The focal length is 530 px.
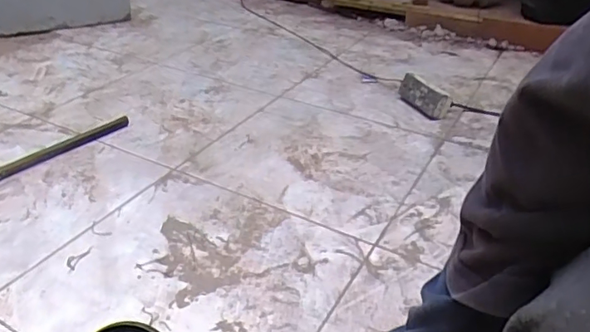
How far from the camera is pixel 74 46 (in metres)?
1.558

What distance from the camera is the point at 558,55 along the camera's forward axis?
0.728 ft

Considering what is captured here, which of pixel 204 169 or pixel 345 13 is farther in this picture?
pixel 345 13

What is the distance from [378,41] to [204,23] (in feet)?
2.161

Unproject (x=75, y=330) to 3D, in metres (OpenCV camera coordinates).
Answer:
(-0.277, 0.208, 0.663)

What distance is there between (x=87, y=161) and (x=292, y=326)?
22.09 inches

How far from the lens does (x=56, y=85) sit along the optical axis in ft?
4.219

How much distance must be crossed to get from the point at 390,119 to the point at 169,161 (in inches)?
20.25

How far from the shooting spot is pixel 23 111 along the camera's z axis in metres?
1.168

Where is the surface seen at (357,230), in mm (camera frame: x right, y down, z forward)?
(101, 103, 865)

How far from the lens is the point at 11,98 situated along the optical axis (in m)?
1.239

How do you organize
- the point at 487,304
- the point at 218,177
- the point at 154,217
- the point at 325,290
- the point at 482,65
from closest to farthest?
1. the point at 487,304
2. the point at 325,290
3. the point at 154,217
4. the point at 218,177
5. the point at 482,65

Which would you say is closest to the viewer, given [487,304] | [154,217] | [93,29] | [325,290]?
[487,304]

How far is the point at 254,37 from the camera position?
1657 millimetres

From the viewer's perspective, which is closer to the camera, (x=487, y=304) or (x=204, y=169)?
(x=487, y=304)

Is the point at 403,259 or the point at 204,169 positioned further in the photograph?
the point at 204,169

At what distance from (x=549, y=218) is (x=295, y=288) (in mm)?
556

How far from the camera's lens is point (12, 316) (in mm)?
677

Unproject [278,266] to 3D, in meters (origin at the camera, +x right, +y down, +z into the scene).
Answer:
(-0.024, 0.147, 0.781)

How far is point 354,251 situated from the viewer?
0.821 metres

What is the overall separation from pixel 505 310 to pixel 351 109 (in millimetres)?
1026

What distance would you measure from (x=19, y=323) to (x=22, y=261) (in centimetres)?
12.0

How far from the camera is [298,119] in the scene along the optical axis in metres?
1.175
